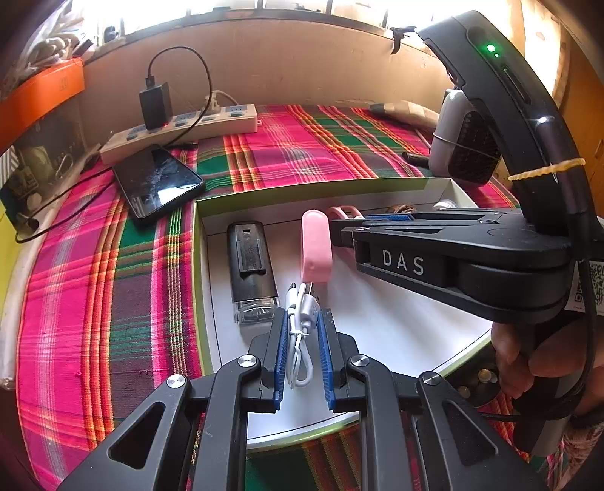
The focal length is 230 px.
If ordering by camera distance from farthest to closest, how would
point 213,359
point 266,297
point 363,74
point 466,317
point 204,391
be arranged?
point 363,74 → point 466,317 → point 266,297 → point 213,359 → point 204,391

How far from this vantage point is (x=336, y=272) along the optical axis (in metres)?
0.157

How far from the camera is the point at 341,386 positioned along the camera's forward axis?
0.226 ft

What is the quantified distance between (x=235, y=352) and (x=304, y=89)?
498mm

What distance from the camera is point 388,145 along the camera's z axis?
31.2 centimetres

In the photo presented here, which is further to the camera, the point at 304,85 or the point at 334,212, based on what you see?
the point at 304,85

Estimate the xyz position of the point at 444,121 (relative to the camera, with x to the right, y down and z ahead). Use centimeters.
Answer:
(17.1, -16.3, 20.6)

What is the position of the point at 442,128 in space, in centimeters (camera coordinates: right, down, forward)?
(17.1, -15.6, 21.3)

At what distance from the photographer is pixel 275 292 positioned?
0.410 ft

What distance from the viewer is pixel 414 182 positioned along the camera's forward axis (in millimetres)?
187

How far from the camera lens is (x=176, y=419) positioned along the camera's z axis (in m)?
0.047

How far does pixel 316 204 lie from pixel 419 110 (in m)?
0.383

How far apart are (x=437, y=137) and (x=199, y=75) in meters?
0.422

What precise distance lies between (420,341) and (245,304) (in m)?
0.111

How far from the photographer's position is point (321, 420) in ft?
0.325

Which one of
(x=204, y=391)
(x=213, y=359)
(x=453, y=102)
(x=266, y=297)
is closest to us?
(x=204, y=391)

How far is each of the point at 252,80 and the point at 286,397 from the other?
49.9 centimetres

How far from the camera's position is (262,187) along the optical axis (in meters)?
0.210

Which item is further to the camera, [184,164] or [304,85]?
[304,85]

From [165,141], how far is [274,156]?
167 mm

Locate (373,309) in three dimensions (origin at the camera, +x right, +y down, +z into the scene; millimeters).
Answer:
(46, 34, 143)

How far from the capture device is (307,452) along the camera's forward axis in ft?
0.290

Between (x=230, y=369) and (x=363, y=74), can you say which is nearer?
(x=230, y=369)
